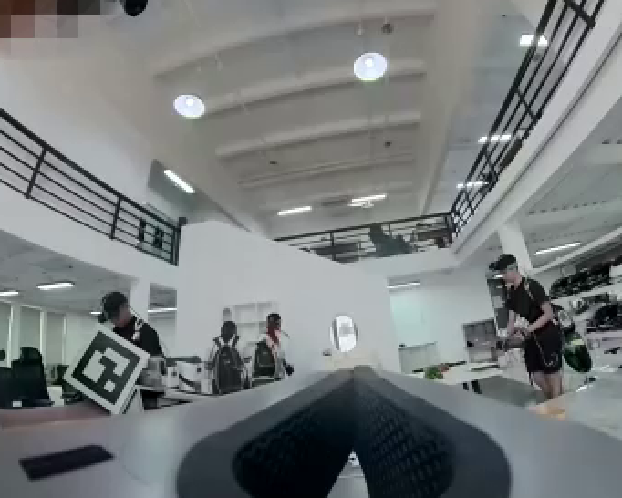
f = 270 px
Judging by depth only, is pixel [279, 179] nearer to the viewer than pixel [438, 99]? Answer yes or no.
Answer:
no
Looking at this photo, what's the depth of pixel [301, 201]? A rough figure will do. Say it as you would aloud.
Answer:
nine hundred seven centimetres
Compute the depth of pixel [487, 110] in camera coordinates. A rough figure will do. Say it as you would aloud.
Answer:
five hundred eighteen centimetres
Is pixel [309, 8] farther from the camera than pixel [228, 117], or is it the other way around?
Answer:
pixel [228, 117]
Pixel [201, 267] — depth? A rough figure will do. Say it as you would aloud.
Answer:
four hundred ninety-eight centimetres
How far is pixel [279, 179] to pixel [487, 110]? A rough figure will do. Say it as you would aloud.
Answer:
five hundred ninety centimetres
what's the real distance pixel [228, 117] to pixel [309, 8]
A rough figure will do. Say it as you would aloud.
Answer:
three hundred three centimetres
